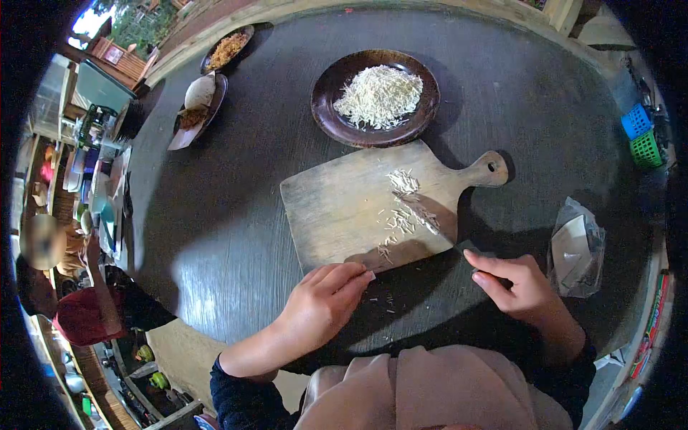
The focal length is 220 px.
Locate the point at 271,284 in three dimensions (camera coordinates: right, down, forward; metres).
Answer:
(-0.117, 0.094, 0.317)

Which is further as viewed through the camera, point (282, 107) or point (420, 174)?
point (282, 107)

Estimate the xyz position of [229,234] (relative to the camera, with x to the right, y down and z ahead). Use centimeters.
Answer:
(-20.3, 1.9, 33.9)

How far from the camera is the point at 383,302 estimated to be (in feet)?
0.93

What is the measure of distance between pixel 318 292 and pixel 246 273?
17.8 cm

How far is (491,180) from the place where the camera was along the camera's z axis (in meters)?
0.25

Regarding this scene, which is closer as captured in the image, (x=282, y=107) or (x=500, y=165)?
(x=500, y=165)

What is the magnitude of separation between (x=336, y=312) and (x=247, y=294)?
188 millimetres

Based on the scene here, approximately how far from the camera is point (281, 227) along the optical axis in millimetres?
319

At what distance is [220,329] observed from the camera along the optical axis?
1.098 ft

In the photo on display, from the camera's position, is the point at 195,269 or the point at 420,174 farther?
the point at 195,269

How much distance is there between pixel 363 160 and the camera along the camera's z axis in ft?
0.93

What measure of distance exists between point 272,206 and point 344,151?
5.36 inches

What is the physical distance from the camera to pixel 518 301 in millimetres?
174

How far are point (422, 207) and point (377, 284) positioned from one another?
0.12 m

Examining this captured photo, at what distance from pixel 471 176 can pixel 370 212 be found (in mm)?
147

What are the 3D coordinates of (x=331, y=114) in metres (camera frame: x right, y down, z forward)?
(-0.024, -0.163, 0.302)

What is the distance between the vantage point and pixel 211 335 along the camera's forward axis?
1.112 ft

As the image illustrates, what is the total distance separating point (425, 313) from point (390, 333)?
5.7 centimetres

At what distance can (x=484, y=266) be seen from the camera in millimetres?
212

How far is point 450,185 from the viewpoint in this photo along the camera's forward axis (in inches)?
10.19
